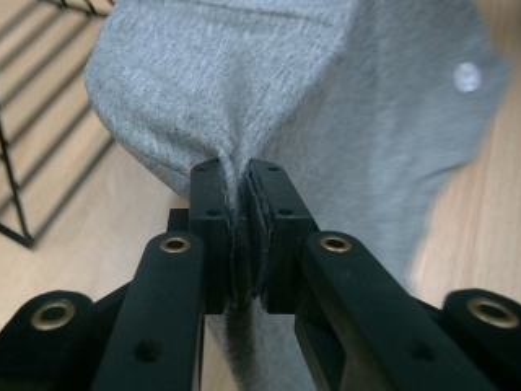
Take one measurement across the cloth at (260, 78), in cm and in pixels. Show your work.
Actual span ≈ 21.2 cm
Endpoints: (106, 22), (471, 156)
Apparent span = √((471 − 106)² + (156 − 22)²) = 389 px
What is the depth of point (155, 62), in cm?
14.5
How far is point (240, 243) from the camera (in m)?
0.097
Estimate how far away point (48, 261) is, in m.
0.193
